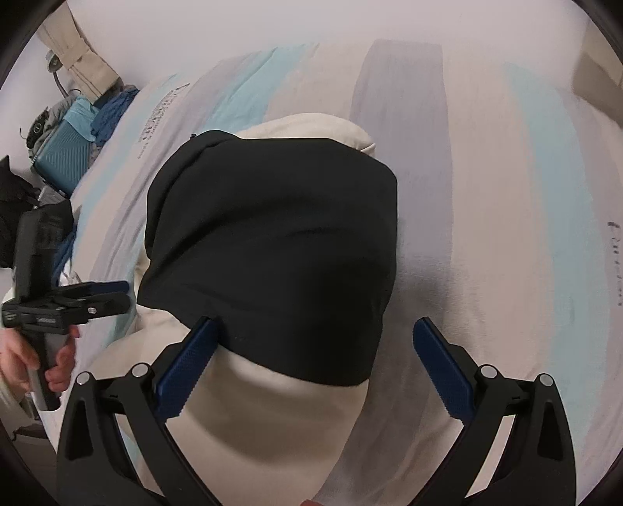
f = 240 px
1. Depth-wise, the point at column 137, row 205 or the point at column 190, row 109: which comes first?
the point at column 137, row 205
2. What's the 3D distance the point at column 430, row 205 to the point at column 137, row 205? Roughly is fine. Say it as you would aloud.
forty-six centimetres
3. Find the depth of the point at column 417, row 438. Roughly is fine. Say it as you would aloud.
fifteen centimetres
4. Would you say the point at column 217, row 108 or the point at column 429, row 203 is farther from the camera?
the point at column 217, row 108
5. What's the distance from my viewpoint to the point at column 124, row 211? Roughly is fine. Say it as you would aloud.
thirty-six centimetres
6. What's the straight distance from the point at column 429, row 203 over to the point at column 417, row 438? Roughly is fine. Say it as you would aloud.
twenty-two centimetres
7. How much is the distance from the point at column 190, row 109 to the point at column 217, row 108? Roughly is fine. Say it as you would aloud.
nine centimetres
